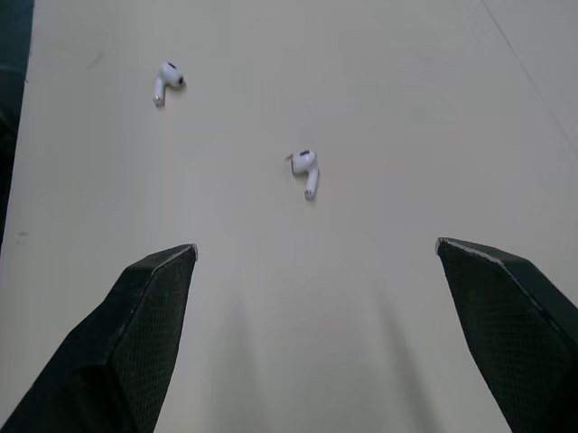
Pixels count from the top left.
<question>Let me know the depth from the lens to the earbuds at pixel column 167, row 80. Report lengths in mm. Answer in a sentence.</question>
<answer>Along the camera's viewing axis, the earbuds at pixel column 167, row 80 are 233 mm out.</answer>
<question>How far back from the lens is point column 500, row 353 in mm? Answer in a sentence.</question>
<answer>The z-distance from the camera to point column 500, row 353 is 73 mm.</answer>
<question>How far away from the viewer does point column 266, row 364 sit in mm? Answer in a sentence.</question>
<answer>The z-distance from the camera to point column 266, row 364 is 170 mm.</answer>
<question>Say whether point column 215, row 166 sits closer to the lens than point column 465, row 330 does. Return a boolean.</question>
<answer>False</answer>
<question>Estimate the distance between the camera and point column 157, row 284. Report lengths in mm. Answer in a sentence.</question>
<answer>In camera coordinates, point column 157, row 284 has a depth of 75 mm.</answer>
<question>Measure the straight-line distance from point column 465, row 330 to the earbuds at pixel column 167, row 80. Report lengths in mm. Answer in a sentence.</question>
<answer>The 3D distance between point column 465, row 330 and the earbuds at pixel column 167, row 80 comes to 226 mm.</answer>
